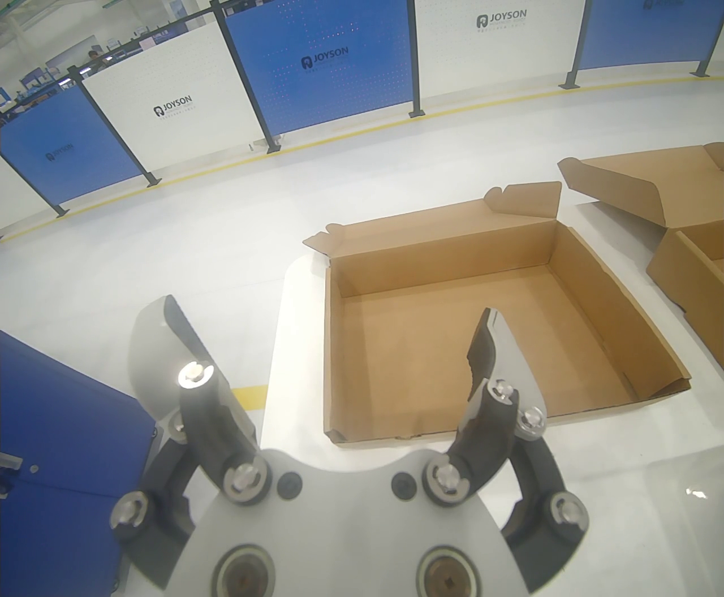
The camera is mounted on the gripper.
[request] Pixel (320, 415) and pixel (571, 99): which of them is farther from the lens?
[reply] pixel (571, 99)
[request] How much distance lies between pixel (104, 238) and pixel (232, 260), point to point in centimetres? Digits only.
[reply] 173
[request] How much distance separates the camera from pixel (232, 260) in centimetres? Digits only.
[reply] 183
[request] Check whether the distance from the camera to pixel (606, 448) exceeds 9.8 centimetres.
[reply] Yep.
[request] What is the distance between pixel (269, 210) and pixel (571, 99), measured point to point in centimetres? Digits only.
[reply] 289
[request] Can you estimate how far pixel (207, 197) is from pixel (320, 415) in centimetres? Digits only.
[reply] 279
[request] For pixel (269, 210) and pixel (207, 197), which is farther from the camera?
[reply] pixel (207, 197)
